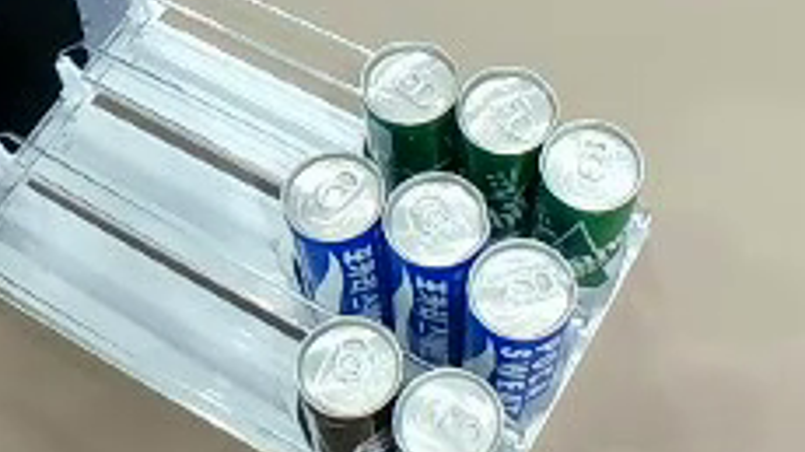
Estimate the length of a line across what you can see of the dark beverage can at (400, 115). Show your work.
Physical span ≈ 4.5 cm
Opposite edges: (365, 115), (453, 115)
Span in pixels = 453 − 365 = 88 px
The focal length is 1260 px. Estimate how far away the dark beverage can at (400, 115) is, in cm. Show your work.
Distance from the camera = focal length × physical span / span in pixels = 1260 × 4.5 / 88 = 64.4 cm
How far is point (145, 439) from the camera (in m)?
0.715
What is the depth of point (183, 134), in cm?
80.6
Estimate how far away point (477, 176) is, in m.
0.648
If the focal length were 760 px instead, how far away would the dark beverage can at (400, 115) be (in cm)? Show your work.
Distance from the camera = focal length × physical span / span in pixels = 760 × 4.5 / 88 = 38.9 cm
